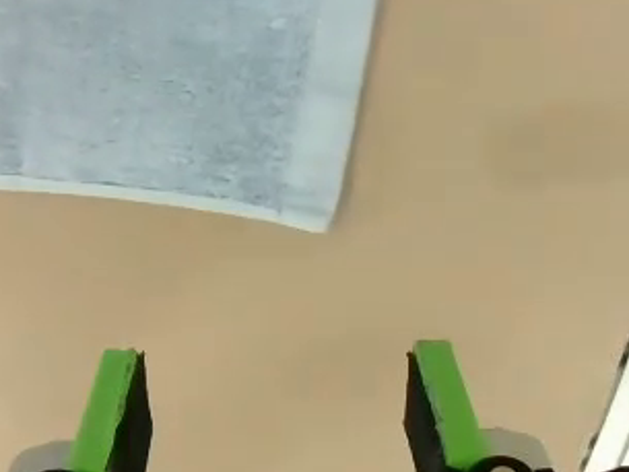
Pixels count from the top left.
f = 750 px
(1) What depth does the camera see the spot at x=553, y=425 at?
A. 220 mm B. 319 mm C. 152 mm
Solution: B. 319 mm
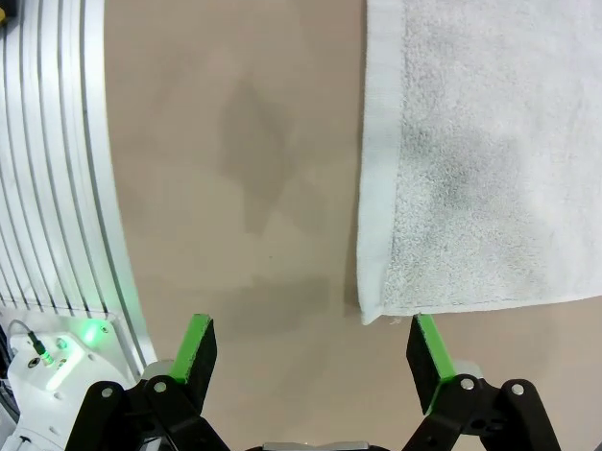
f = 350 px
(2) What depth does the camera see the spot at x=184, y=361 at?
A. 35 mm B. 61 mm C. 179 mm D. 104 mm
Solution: D. 104 mm
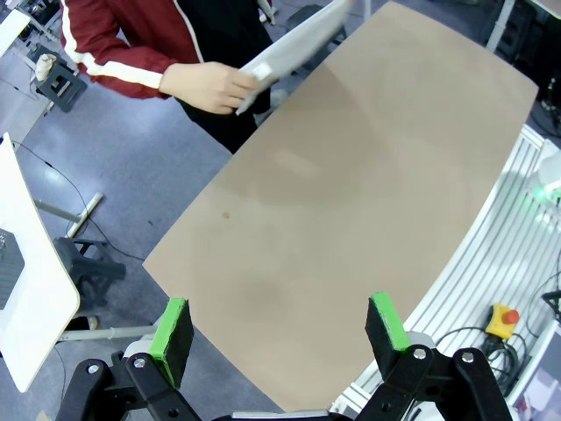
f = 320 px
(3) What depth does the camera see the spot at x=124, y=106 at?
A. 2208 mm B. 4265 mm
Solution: A. 2208 mm
